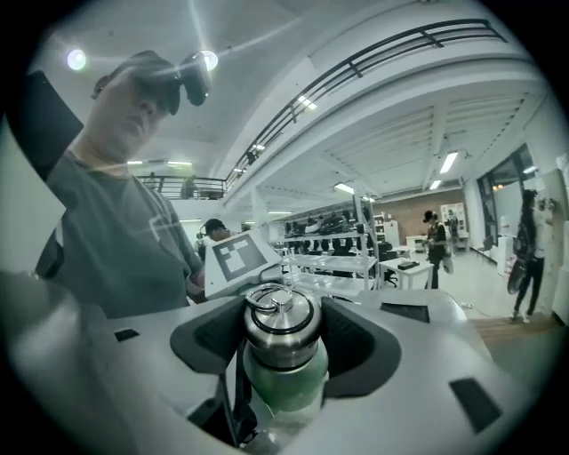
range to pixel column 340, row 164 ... 259.5 centimeters
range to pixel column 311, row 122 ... 147.1 centimeters
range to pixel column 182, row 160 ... 444.8 centimeters
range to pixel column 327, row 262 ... 196.0 centimeters
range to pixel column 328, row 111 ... 127.2 centimeters
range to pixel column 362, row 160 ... 250.7 centimeters
